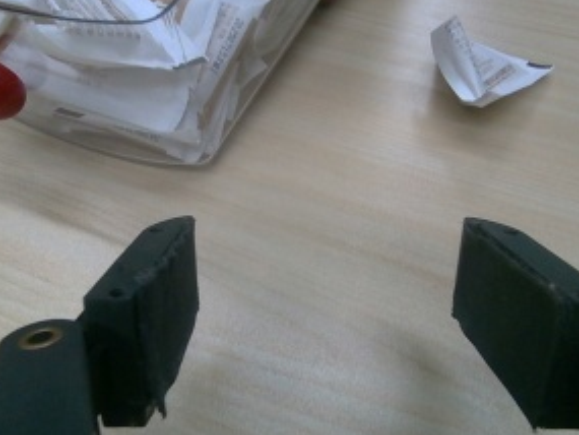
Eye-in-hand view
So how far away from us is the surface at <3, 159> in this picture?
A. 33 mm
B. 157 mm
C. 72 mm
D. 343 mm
B. 157 mm
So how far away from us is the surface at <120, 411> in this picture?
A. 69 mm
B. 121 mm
A. 69 mm
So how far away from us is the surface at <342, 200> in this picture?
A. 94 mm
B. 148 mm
B. 148 mm
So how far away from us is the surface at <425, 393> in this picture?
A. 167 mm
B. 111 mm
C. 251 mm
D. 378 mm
B. 111 mm
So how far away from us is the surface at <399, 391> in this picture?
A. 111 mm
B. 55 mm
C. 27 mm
A. 111 mm
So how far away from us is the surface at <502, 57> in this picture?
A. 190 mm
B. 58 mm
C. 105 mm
A. 190 mm
